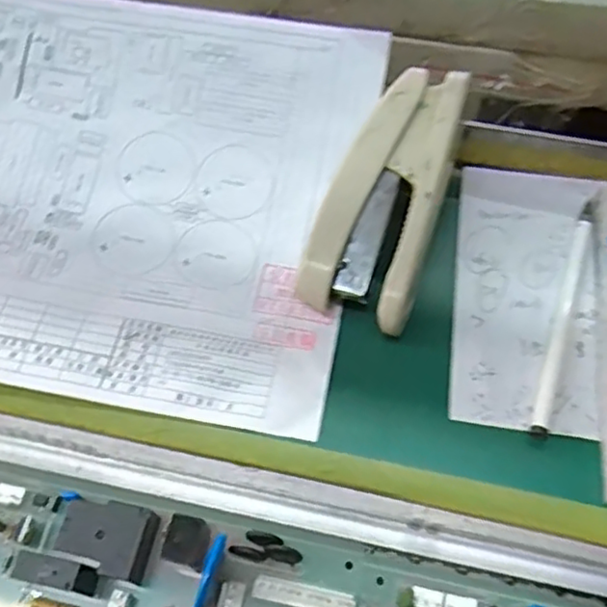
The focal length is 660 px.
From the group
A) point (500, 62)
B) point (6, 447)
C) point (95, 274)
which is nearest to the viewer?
point (6, 447)

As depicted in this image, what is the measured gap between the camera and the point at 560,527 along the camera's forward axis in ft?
0.838

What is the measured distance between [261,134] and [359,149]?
6.1 cm

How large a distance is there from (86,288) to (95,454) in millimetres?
80

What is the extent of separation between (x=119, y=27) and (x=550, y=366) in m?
0.266

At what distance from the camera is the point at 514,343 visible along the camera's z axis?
11.69 inches

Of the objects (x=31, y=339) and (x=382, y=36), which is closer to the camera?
(x=31, y=339)

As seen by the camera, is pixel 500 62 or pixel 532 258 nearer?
pixel 532 258

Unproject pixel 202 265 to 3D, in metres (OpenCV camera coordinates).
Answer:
(-0.049, -0.018, 0.319)

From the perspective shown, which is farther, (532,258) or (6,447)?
(532,258)

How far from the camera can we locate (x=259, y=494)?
0.269 metres

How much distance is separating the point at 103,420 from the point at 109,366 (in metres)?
0.024

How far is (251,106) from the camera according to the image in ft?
1.090

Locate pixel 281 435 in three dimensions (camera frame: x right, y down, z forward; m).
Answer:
(-0.009, 0.054, 0.272)

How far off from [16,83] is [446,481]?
0.944 ft

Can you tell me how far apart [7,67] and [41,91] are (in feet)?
0.076

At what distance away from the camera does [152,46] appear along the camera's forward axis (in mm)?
335

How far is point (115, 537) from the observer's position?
0.819 ft

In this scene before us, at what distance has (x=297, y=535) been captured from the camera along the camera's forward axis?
26.7cm

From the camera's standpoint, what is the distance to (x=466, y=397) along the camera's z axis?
284mm

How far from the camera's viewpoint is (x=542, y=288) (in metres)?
0.309

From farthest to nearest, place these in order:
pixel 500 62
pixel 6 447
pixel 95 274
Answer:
pixel 500 62 > pixel 95 274 > pixel 6 447

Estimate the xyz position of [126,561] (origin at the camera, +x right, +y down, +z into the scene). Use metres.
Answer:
(-0.066, 0.097, 0.247)
